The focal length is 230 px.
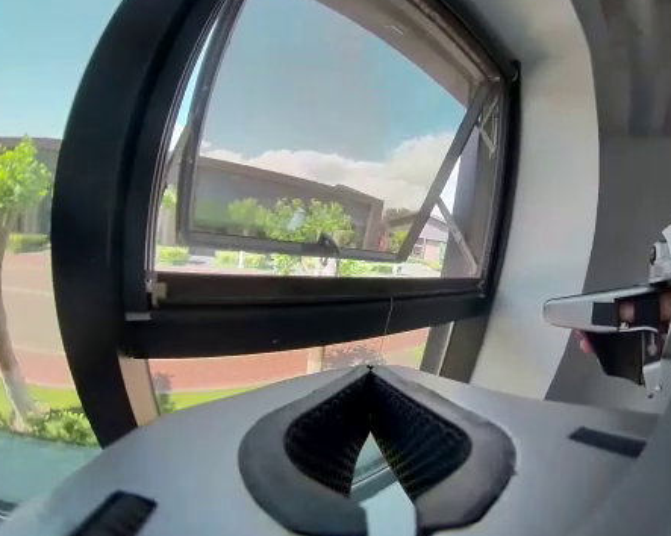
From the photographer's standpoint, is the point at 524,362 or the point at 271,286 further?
the point at 524,362

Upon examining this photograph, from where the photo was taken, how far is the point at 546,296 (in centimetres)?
49.0

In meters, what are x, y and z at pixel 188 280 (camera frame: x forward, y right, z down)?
(0.277, -0.190, 0.018)

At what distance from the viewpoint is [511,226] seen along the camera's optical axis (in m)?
0.588

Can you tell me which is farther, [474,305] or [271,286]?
[474,305]

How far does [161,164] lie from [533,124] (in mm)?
940

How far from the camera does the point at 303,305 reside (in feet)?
1.161

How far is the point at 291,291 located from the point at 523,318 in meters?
0.666

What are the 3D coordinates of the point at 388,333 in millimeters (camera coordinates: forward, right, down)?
(455, 107, 137)

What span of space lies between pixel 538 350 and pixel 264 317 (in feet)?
2.384

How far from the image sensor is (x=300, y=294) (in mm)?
351

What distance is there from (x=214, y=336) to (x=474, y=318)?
0.744 metres

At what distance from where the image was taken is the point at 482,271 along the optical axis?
625mm

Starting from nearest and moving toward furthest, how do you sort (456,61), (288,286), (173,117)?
(173,117)
(288,286)
(456,61)

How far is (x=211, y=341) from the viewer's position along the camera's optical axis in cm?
29.2

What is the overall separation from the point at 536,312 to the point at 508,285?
123mm

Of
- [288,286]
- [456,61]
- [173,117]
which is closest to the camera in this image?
[173,117]

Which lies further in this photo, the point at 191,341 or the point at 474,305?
the point at 474,305

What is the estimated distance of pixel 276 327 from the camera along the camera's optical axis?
334mm

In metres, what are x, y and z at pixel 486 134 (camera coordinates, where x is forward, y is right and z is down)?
(0.606, 0.508, -0.463)

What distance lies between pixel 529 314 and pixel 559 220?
0.958ft

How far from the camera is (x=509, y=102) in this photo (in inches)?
20.69

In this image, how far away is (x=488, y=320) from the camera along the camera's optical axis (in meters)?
0.648
